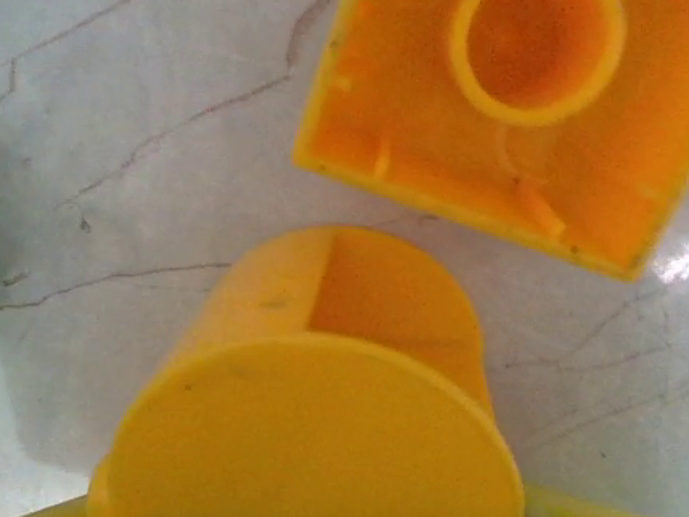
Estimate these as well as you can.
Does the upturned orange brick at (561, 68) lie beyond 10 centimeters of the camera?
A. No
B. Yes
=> A
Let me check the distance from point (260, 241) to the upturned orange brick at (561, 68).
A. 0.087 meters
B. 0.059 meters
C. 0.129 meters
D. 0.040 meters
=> D
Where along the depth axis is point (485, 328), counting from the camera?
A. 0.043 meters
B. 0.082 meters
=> B
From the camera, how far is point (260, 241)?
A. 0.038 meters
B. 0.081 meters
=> B
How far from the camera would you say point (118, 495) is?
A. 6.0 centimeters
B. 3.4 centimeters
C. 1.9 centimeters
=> A
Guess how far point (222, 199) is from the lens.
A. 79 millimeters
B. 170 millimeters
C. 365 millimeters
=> A
